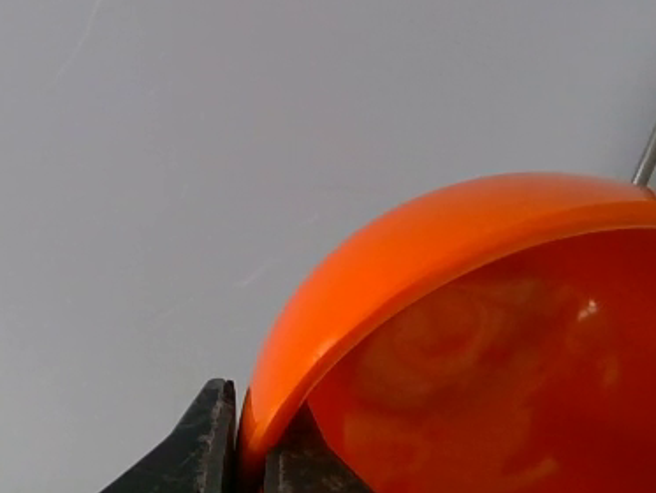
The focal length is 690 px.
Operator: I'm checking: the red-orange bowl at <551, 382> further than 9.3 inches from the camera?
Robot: No.
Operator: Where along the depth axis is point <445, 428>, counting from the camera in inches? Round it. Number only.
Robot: 7
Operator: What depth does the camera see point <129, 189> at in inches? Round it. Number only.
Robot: 13
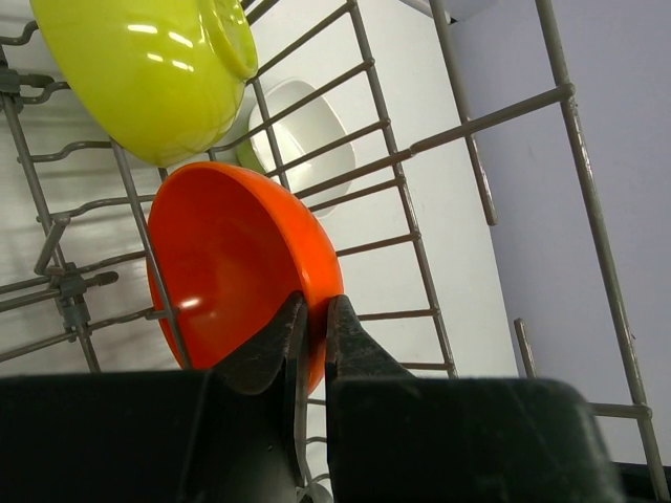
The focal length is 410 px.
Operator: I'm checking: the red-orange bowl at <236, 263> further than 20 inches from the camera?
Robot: No.
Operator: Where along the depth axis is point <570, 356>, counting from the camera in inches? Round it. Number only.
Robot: 27
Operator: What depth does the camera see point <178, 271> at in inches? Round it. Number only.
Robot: 8
